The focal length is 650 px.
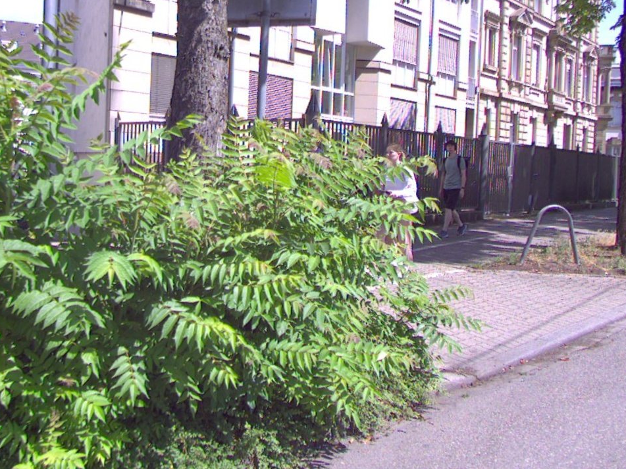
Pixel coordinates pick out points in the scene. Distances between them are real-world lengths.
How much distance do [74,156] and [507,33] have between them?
110 feet

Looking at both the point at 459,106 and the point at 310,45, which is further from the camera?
the point at 459,106

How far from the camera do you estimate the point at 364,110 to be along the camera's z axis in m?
24.4

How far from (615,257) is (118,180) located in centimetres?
972

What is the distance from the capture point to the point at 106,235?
302 cm

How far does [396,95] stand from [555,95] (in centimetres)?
1723

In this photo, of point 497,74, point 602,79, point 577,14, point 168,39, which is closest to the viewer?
point 168,39

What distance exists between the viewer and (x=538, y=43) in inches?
1499

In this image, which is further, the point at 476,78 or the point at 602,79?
the point at 602,79

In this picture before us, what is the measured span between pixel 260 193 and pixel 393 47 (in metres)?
22.6

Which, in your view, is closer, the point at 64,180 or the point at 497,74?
the point at 64,180

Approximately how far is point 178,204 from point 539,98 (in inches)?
1483

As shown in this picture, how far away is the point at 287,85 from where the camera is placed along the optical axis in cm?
2026

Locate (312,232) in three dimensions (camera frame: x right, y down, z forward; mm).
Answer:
(-20, -16, 4429)

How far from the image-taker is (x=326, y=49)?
84.3 feet

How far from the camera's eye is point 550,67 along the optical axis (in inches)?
1553

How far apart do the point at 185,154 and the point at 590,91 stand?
154ft

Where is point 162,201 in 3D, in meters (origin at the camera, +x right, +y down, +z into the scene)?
(-0.82, -0.17, 3.50)

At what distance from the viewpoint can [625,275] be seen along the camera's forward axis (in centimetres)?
1020

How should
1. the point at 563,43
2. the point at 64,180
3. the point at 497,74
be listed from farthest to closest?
the point at 563,43 > the point at 497,74 > the point at 64,180

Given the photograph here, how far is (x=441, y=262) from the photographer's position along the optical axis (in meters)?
10.0

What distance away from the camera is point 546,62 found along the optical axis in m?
38.8

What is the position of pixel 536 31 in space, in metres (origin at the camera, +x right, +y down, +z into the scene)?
(11.70, -10.55, 37.21)
